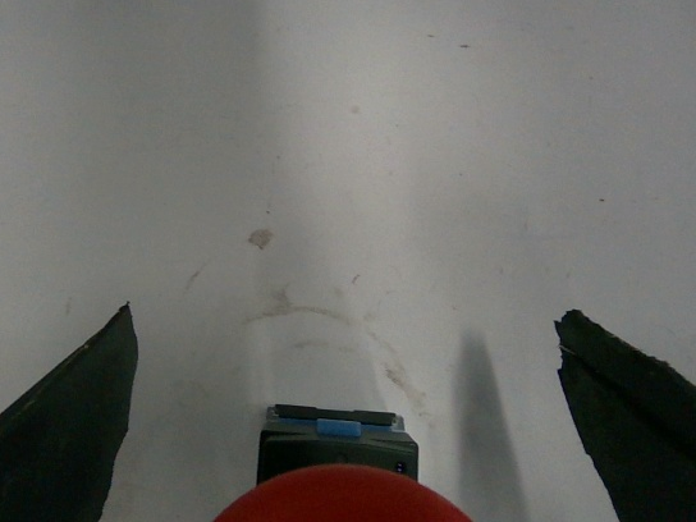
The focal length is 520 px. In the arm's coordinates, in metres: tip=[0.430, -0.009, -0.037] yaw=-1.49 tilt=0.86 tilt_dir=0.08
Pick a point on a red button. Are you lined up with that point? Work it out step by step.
Red button: pixel (344, 500)
Spot straight below the gripper: (339, 355)
Error right in the picture ≈ -0.003 m
Error up in the picture ≈ -0.023 m
Picture right, in the arm's axes = (cos(yaw), sin(yaw)) = (cos(-1.49), sin(-1.49)) = (0.081, -0.997)
Picture up, in the arm's axes = (-sin(yaw), cos(yaw)) = (0.997, 0.081)
Move = error right · picture right + error up · picture up = -0.003 · (0.081, -0.997) + (-0.023) · (0.997, 0.081) = (-0.023, 0.001) m
Target = tip + move = (0.430, -0.009) + (-0.023, 0.001) = (0.407, -0.008) m
Distance to move = √((-0.023)² + 0.001²) = 0.023 m
Lined up (within 0.02 m)? 0.023 ≥ 0.02, so no
